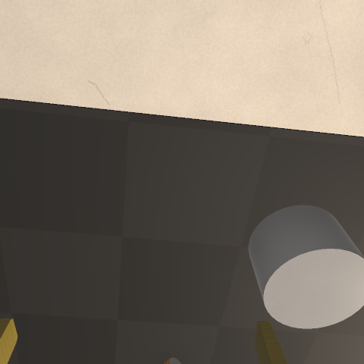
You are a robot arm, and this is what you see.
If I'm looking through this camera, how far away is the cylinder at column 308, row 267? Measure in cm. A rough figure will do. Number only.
13
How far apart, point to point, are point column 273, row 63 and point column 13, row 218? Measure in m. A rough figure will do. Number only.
0.12
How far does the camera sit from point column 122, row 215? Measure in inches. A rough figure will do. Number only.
6
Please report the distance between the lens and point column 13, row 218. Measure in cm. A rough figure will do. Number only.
15
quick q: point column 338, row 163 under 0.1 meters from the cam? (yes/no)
No
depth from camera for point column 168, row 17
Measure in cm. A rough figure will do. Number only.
12
